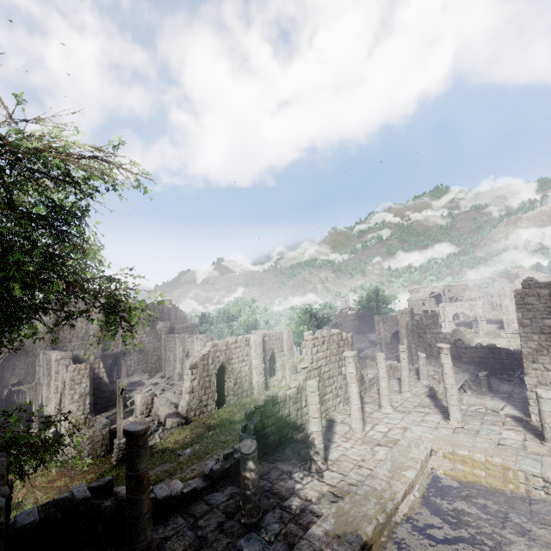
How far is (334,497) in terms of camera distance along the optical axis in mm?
9508

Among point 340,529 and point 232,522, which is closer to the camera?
point 340,529

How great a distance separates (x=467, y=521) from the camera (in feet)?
27.5

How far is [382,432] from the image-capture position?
13.7 meters

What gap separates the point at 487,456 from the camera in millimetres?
10398

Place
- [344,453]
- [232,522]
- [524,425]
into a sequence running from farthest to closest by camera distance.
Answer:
1. [524,425]
2. [344,453]
3. [232,522]

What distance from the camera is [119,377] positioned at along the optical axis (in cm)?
4162

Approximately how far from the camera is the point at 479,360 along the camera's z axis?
23.2 meters

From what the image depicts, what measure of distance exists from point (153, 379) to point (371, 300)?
60284 millimetres

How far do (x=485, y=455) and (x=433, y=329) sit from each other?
16773 millimetres

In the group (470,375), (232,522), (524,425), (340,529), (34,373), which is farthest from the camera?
(34,373)

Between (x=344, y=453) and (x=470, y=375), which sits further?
(x=470, y=375)

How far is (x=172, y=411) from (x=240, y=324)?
18.1 meters

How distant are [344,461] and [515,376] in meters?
16.8

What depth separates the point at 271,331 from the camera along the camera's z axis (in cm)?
3347

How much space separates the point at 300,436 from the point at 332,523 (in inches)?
241

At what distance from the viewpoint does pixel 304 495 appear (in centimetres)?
967

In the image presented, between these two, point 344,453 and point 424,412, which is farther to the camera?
point 424,412

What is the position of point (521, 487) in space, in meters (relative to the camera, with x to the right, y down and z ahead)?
(8.47, 7.31, 9.49)

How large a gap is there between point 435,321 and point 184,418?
30.7 meters

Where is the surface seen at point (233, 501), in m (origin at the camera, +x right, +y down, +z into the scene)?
(-1.47, 7.93, 9.67)

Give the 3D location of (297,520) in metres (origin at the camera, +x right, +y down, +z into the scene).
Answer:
(0.68, 7.59, 8.54)

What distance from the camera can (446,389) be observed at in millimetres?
13977
